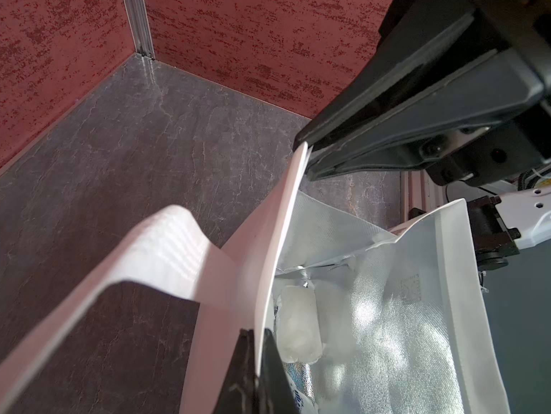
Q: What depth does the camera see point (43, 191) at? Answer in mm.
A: 370mm
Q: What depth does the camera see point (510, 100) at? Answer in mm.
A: 93mm
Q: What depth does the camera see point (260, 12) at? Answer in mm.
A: 516mm
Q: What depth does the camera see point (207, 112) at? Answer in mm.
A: 543mm
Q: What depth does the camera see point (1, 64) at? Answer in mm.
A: 347mm
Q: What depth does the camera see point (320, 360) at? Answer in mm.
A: 342mm
